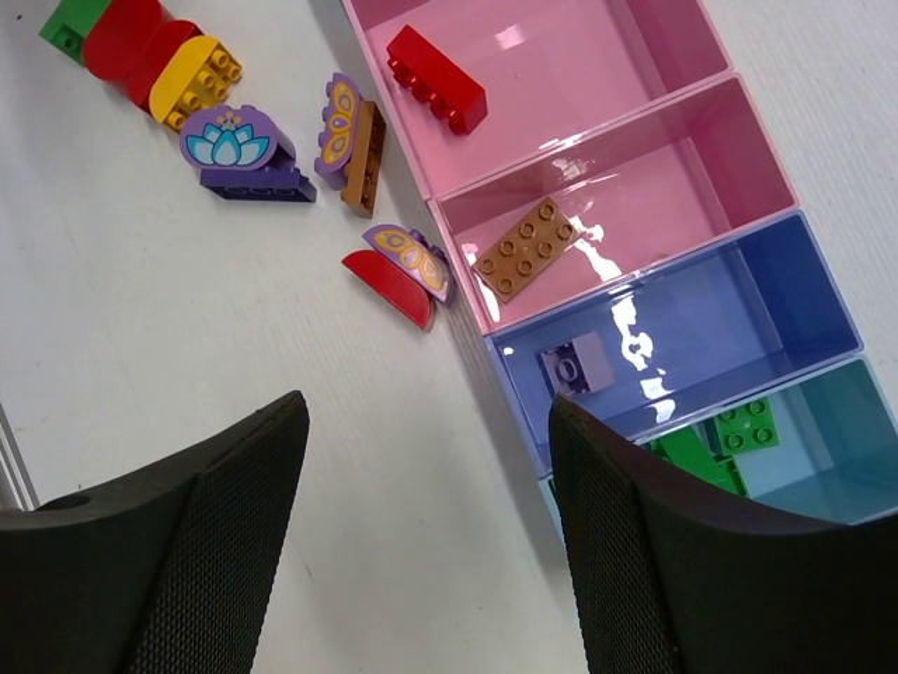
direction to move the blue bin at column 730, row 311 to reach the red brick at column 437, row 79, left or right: left
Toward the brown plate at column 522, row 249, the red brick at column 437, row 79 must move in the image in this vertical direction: down.
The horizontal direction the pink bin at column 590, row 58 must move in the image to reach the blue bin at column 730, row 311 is right.
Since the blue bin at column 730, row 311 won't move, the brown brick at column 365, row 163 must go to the right in the image to meet it.
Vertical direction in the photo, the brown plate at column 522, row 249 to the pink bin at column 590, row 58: up.
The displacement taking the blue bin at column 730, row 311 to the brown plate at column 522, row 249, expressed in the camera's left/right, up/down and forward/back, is 5 inches left, 1 inch up and 0 inches forward.
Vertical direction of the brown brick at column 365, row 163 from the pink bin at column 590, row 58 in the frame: down
